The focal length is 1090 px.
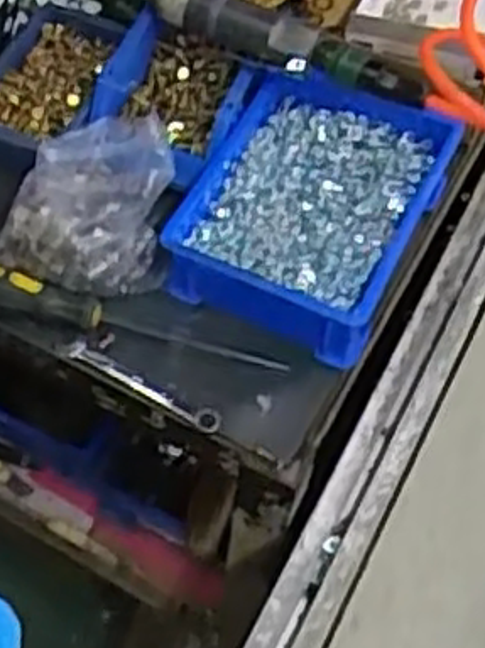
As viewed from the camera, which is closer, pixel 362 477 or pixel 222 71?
pixel 362 477

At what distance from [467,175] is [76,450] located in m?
0.474

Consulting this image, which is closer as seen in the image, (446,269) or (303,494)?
(303,494)

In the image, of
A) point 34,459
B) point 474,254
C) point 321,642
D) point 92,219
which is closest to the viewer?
point 321,642

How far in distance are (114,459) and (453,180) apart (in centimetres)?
44.2

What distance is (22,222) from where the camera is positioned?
742mm

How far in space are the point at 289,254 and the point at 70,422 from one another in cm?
39.4

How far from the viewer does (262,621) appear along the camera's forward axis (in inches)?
26.22

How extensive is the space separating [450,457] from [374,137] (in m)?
0.231

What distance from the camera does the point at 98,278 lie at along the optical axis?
29.31 inches

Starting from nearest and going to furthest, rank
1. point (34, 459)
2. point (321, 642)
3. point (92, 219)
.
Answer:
point (321, 642)
point (92, 219)
point (34, 459)

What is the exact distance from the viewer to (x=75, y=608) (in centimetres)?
137.9

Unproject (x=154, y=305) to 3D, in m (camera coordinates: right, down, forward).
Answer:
(-0.063, -0.014, 0.772)

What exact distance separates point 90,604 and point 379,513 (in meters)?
0.758

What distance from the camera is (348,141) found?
792 millimetres

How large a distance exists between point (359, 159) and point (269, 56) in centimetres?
9.8

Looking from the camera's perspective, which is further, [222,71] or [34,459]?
[34,459]

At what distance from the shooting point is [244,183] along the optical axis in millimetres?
778

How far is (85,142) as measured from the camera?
775mm

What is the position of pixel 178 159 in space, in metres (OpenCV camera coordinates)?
(-0.047, -0.119, 0.781)

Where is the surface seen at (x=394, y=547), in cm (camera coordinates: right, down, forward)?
(9.3, 13.8, 70.4)

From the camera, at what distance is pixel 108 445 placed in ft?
3.485

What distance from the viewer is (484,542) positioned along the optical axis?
0.715m
